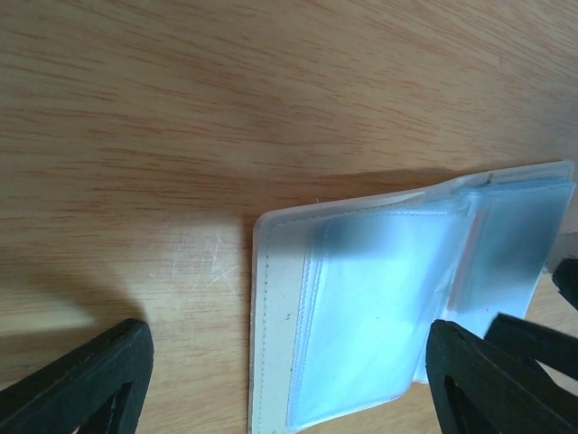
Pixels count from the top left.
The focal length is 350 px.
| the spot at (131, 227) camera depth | 84 mm |
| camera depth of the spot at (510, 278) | 160 mm |
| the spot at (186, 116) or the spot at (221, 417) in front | The spot at (186, 116) |
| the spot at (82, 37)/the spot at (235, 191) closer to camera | The spot at (82, 37) |
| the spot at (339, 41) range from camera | 89 mm |
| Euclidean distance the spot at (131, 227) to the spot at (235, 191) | 27 mm |
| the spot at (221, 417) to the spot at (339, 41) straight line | 127 mm |
